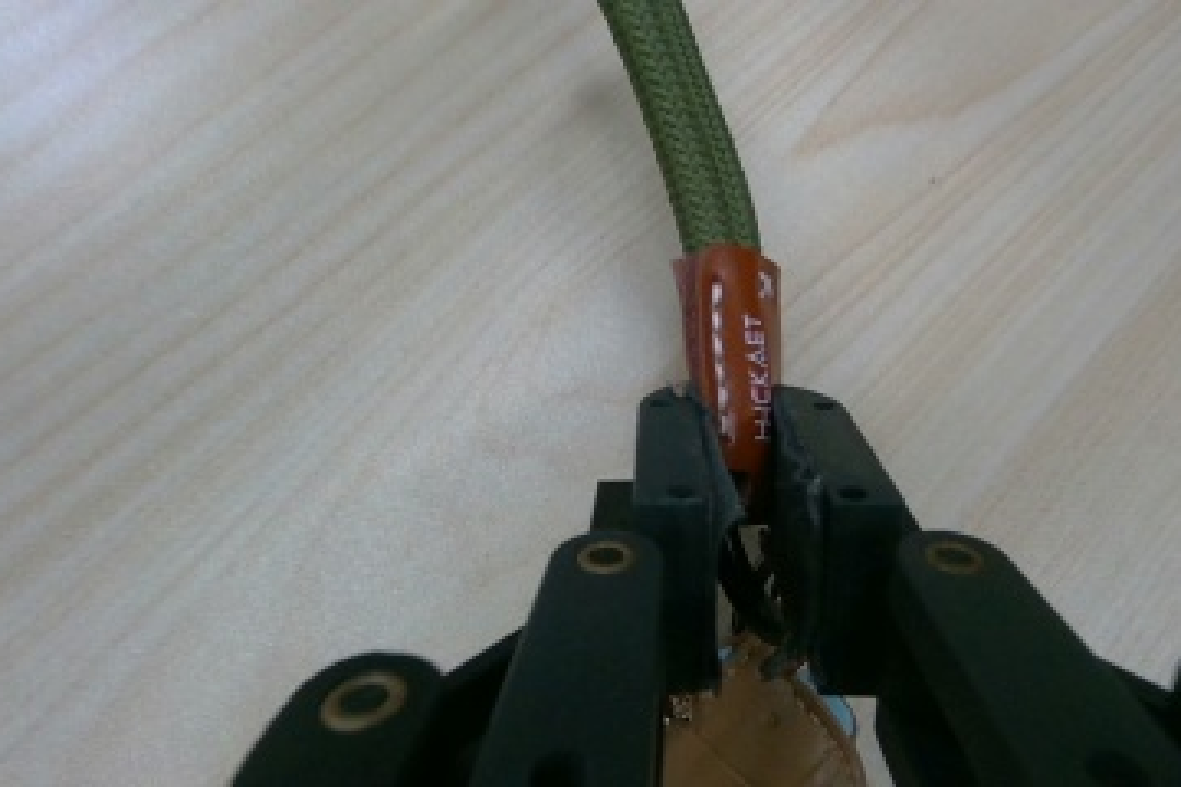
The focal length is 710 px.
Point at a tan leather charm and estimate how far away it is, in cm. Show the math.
Pixel: (723, 277)
Opposite edges: (690, 370), (779, 370)
Size in pixels = 779 - 690 = 89 px
Real size: about 1.1 cm
Distance = focal length * real size / size in pixels = 710 * 1.1 / 89 = 8.8 cm
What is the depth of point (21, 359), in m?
0.119
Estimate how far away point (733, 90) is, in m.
0.144
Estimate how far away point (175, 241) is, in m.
0.127
